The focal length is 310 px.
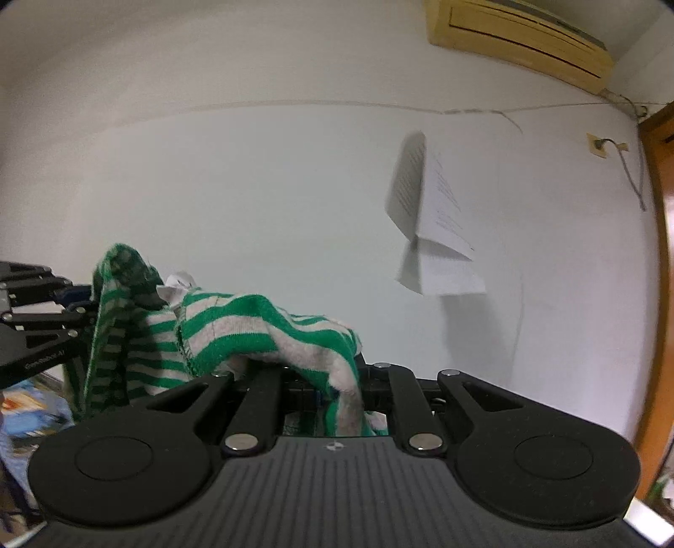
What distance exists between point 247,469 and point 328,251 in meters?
0.73

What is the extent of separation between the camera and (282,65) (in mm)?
807

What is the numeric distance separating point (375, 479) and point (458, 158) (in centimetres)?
88.4

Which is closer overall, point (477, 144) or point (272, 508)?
point (272, 508)

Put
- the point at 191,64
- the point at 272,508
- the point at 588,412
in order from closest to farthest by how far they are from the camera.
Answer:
the point at 272,508
the point at 588,412
the point at 191,64

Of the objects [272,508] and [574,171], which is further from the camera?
[574,171]

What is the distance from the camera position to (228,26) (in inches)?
32.82

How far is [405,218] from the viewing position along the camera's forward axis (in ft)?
1.44

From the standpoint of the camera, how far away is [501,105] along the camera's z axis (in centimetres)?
78.7

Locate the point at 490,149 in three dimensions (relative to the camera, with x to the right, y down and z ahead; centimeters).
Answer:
(44.3, -36.9, 78.1)

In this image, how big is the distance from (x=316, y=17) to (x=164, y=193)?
0.79 meters

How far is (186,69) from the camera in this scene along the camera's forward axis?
2.711 feet

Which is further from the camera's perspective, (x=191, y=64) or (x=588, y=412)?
(x=191, y=64)

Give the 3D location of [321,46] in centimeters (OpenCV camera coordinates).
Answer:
(-5.2, -73.7, 80.8)

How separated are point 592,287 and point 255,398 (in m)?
1.04

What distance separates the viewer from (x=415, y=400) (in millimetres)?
76

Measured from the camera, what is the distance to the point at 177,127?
81.0 cm

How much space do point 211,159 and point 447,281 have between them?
2.338 feet

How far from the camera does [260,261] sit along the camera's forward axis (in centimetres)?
78.5

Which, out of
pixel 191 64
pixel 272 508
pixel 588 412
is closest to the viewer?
pixel 272 508

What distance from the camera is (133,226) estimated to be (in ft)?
2.63

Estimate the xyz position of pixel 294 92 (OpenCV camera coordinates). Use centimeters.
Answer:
(-12.7, -53.9, 80.0)

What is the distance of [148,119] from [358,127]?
702mm
